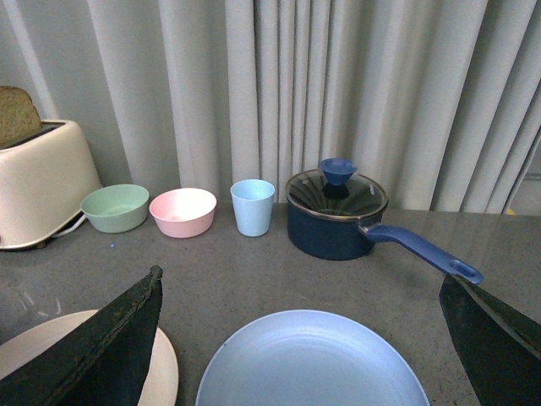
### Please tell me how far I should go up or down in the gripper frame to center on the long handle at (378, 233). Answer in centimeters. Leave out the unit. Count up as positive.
-20.0

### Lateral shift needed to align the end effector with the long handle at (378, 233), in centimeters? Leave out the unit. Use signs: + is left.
-14.3

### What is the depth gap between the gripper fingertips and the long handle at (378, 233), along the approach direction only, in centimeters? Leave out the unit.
31.8

